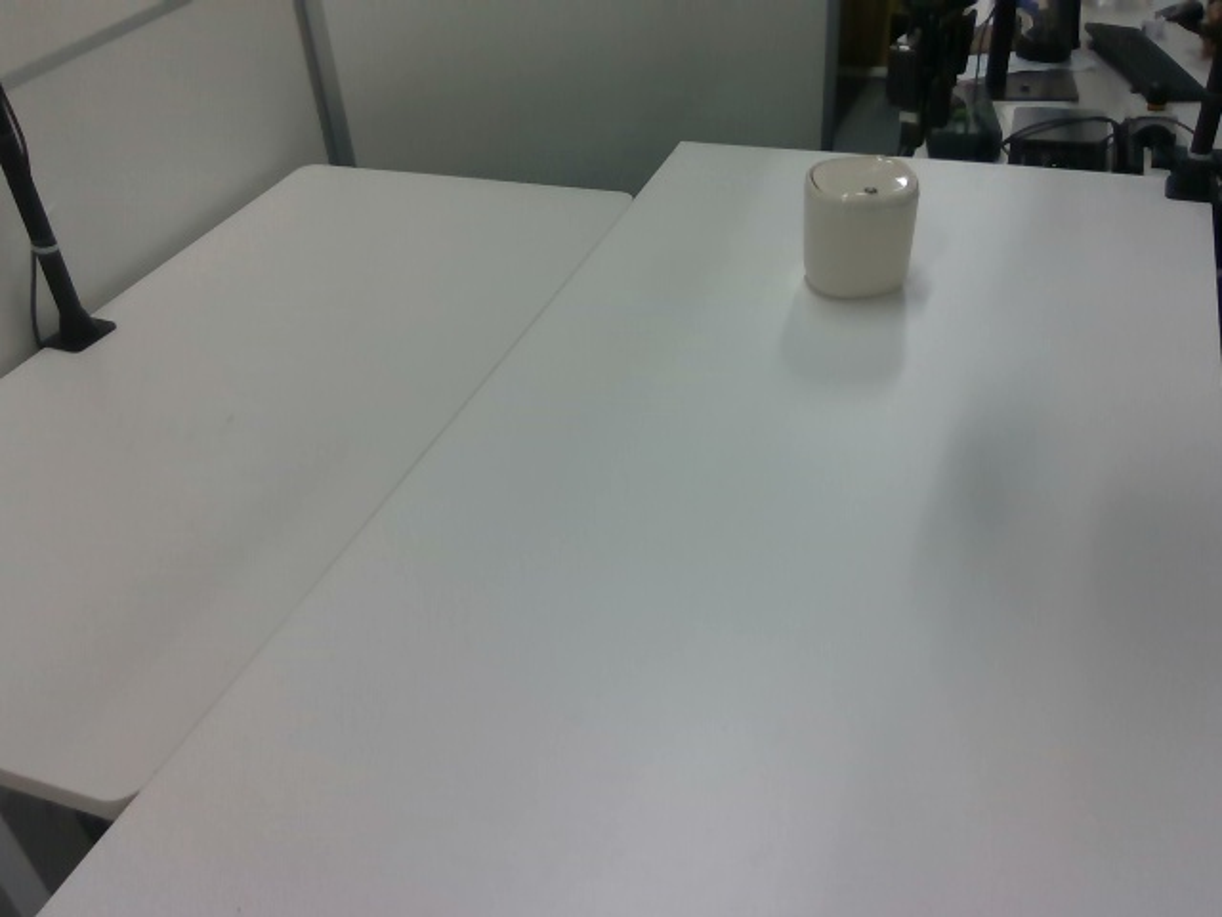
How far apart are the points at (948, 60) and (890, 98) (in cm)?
9.1
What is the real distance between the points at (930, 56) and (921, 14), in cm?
4.0
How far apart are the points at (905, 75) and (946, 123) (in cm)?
11.5
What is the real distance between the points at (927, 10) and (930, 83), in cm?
6.4
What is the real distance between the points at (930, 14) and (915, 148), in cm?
12.2
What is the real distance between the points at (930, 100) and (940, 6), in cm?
12.7
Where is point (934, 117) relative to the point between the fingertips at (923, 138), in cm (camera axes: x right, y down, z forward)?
1.5, -2.4, 1.4
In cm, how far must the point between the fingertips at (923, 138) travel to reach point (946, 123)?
3.2
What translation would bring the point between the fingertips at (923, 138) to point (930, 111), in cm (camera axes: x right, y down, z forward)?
1.1, -3.0, 1.4
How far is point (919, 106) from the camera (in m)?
1.053
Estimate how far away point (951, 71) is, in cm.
108.6
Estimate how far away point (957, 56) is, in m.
1.074
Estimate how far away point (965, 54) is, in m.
1.103
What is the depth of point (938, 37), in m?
1.036
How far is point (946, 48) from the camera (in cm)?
103.8
